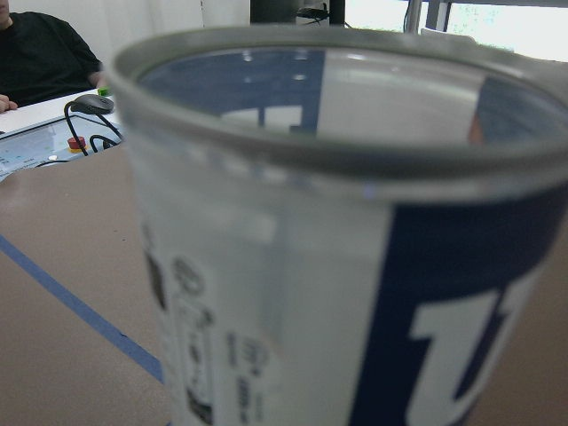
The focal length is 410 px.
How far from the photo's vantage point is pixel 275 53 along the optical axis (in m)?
0.187

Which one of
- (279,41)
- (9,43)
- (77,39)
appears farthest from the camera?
(77,39)

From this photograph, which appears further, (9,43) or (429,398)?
(9,43)

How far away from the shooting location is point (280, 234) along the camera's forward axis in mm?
104

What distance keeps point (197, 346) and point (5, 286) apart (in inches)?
11.81

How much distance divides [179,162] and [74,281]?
0.909 ft

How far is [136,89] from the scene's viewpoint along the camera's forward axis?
13.7 centimetres

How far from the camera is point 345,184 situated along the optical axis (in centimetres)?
11.1

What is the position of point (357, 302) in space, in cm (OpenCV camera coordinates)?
(2.0, 2.4, 11.1)

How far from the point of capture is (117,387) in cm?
25.7

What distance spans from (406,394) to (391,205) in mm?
70

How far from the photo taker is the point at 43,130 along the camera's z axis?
86.3 cm

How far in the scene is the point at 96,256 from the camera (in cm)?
37.2

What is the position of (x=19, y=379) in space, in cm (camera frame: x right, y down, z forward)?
(-16.9, 10.6, 26.2)

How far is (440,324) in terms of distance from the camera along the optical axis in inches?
5.78

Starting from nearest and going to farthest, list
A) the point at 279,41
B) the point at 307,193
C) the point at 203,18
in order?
the point at 307,193
the point at 279,41
the point at 203,18

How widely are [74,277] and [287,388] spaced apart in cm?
29.6

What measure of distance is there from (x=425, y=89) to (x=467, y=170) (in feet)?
0.228

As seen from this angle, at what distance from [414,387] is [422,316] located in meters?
0.028

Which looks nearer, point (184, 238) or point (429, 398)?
point (184, 238)

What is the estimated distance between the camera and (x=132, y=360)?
275 millimetres

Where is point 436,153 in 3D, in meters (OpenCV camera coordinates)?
(0.047, -0.019, 0.129)
